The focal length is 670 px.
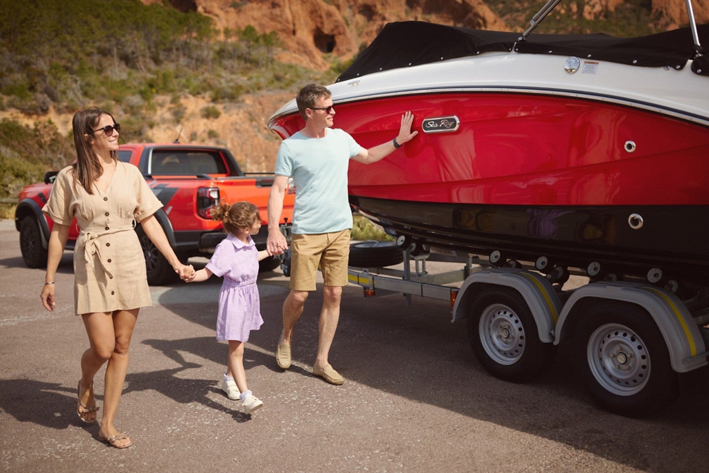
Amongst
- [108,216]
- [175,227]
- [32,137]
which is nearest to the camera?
[108,216]

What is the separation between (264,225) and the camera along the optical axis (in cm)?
831

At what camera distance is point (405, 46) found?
579 centimetres

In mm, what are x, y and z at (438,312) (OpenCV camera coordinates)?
(875, 789, 6898)

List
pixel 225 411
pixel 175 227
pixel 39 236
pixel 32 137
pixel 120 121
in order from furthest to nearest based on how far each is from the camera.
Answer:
pixel 120 121
pixel 32 137
pixel 39 236
pixel 175 227
pixel 225 411

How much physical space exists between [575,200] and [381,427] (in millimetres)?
1976

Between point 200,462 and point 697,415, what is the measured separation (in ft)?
9.63

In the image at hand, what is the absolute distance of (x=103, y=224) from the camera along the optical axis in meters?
3.53

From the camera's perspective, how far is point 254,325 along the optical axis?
4.24 m

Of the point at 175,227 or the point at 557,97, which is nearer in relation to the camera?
the point at 557,97

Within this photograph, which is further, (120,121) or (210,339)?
(120,121)

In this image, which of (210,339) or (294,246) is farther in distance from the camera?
(210,339)

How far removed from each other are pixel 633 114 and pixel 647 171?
36 cm

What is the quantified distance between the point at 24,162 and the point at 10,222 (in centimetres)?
923

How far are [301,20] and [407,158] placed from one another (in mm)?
55625

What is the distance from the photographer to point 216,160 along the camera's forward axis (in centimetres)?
949

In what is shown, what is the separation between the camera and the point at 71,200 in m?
3.51

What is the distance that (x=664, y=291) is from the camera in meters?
4.02

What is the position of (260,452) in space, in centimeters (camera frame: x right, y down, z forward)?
(-50, 116, 357)

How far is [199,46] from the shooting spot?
48.3m

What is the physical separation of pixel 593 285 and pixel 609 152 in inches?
33.5

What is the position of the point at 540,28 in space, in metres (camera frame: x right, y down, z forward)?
(6.45, -7.20, 23.05)

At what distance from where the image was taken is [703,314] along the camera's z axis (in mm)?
4336
